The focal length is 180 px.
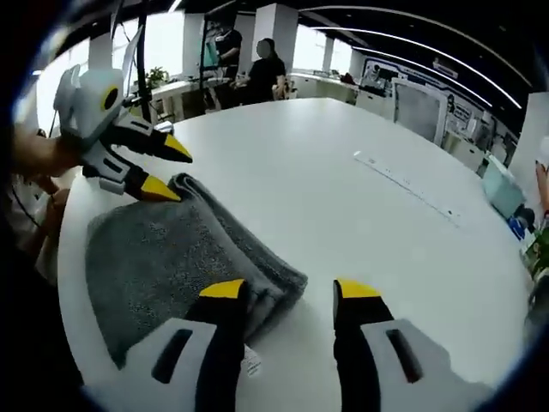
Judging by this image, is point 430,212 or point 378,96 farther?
point 378,96

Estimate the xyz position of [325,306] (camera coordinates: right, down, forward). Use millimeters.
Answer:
(34, 88, 130)

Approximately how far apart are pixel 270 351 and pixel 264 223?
13.0 cm

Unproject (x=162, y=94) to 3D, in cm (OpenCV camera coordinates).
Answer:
(-122.7, -105.9, 128.1)

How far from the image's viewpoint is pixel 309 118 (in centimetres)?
51.5

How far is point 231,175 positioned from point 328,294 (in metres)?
0.204

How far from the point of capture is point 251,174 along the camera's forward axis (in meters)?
0.261

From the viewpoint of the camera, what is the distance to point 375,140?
1.457 feet

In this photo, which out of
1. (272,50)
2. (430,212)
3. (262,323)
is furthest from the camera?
(272,50)

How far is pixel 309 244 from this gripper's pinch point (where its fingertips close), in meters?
0.053

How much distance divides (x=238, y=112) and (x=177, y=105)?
7.266 feet

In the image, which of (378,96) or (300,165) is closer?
(300,165)

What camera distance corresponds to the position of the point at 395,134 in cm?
54.7

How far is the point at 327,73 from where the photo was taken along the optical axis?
374.4 cm

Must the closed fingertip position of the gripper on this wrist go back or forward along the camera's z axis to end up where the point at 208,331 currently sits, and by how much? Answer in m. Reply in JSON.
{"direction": "back", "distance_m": 0.074}

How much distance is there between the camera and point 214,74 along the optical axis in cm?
156.3

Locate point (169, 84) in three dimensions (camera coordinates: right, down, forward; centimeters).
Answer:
(-163.7, -164.3, 178.9)

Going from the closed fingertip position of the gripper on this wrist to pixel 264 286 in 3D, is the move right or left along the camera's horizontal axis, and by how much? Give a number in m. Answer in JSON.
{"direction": "left", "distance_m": 0.026}

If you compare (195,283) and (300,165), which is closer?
(195,283)

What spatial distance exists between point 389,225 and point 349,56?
697.9cm

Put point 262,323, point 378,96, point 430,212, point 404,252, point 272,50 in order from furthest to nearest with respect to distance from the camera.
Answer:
point 378,96
point 272,50
point 430,212
point 404,252
point 262,323

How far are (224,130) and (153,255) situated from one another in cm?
34.2

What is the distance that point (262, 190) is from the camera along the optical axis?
0.780 feet

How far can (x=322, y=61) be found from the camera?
4332 millimetres

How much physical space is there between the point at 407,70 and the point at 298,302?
7205 mm

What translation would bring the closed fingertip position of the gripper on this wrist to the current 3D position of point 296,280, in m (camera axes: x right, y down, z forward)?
(-0.002, 0.006, 0.002)

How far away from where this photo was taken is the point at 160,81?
1714 mm
